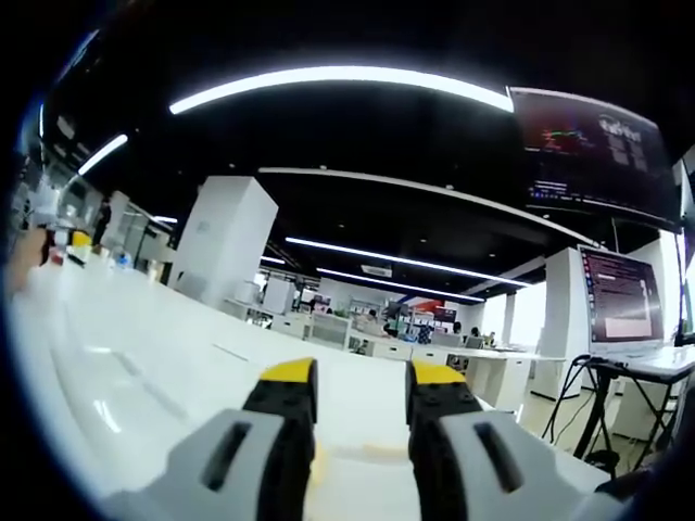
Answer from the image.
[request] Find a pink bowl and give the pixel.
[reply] I can't answer that: there isn't a pink bowl in the photo.
